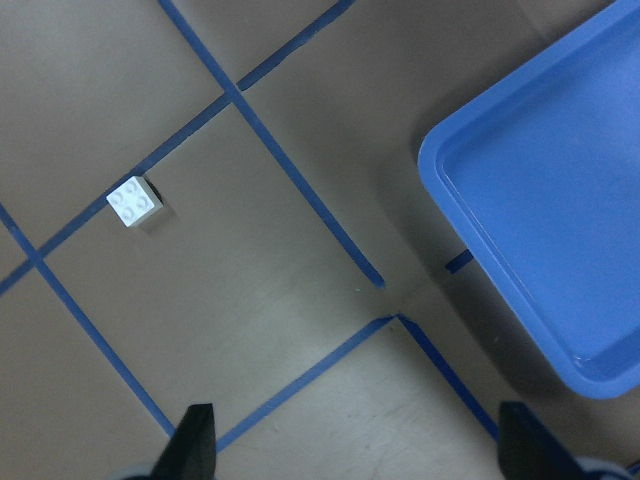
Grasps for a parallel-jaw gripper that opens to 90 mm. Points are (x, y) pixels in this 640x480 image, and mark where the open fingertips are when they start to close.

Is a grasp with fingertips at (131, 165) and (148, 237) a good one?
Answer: Yes

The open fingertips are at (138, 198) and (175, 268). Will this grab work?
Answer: No

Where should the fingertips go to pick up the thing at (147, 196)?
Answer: [[116, 219], [162, 183]]

